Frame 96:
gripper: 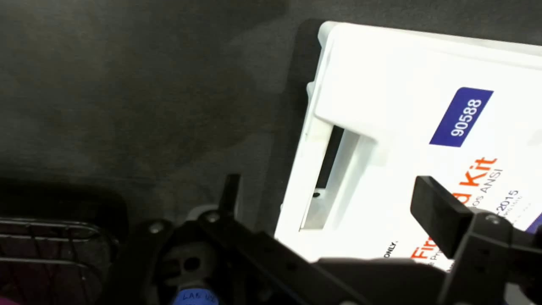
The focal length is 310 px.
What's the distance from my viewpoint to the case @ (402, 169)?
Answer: The camera is 20.6 centimeters from the case @ (402, 169).
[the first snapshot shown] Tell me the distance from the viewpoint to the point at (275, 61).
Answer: The depth is 22.6 centimeters.
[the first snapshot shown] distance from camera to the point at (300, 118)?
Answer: Around 25.6 centimeters.
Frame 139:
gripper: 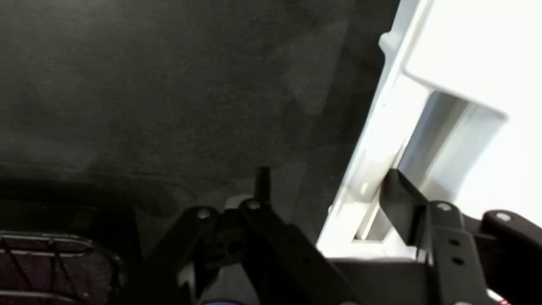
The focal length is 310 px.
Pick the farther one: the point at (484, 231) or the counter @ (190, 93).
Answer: The counter @ (190, 93), it's more distant.
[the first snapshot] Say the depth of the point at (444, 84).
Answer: It's roughly 17.7 centimeters from the lens.
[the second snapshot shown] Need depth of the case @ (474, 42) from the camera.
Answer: Depth: 11.4 centimeters.
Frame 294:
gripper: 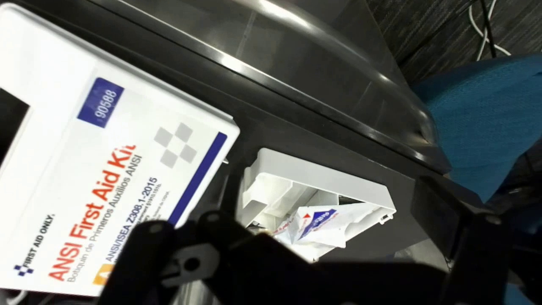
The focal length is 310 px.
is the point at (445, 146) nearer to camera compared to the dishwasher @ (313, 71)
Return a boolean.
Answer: false
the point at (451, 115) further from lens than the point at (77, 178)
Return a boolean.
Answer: true
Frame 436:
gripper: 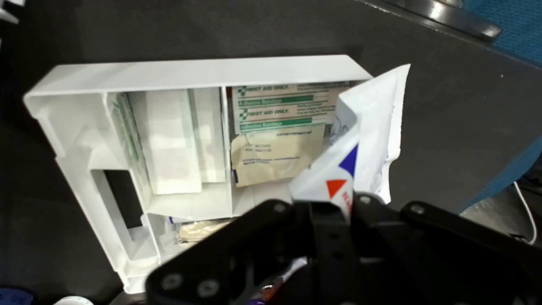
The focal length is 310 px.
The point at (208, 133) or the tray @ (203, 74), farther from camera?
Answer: The point at (208, 133), by depth.
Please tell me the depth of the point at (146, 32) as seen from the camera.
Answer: Depth: 19.4 centimeters.
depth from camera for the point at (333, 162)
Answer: I'd estimate 13.8 centimeters.
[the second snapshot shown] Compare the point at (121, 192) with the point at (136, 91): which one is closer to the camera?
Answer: Going with the point at (136, 91).
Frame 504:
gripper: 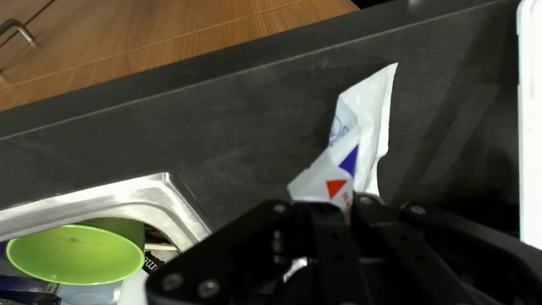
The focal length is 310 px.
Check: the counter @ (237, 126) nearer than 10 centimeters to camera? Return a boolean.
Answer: false
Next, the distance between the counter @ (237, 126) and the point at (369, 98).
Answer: About 9.2 centimeters apart.
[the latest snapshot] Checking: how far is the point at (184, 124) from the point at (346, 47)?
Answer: I'd say 11.4 centimeters.
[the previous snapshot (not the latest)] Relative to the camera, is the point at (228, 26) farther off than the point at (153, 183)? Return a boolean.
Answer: false
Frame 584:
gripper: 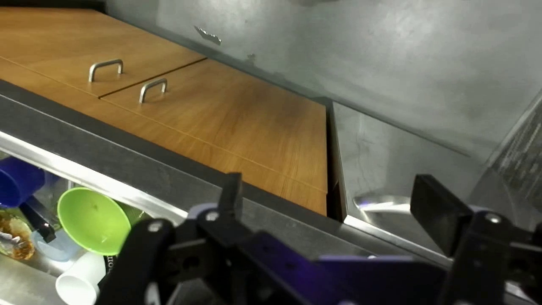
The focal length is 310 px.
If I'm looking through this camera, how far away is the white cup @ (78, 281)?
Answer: It's about 60.1 centimeters away.
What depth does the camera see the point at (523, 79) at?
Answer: The point at (523, 79) sits about 104.2 centimeters away.
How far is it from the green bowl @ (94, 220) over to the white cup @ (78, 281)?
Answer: Close to 13.8 centimeters.
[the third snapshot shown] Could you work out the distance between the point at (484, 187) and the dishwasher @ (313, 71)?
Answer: It comes to 128.3 centimeters.
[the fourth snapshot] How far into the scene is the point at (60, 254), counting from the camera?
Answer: I'd say 31.1 centimeters.
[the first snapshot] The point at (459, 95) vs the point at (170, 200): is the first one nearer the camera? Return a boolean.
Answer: true
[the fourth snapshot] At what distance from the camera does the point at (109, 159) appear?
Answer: Estimated at 20.2 centimeters.
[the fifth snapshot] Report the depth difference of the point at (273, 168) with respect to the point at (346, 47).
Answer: 6.2 centimeters more distance.
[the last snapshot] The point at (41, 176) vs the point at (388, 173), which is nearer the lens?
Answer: The nearer one is the point at (41, 176).
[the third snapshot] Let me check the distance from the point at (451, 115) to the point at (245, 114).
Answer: They're about 93.0 centimeters apart.
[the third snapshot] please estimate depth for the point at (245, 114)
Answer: 32.7 centimeters from the camera.
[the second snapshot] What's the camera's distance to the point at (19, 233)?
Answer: Depth: 17.0 centimeters.
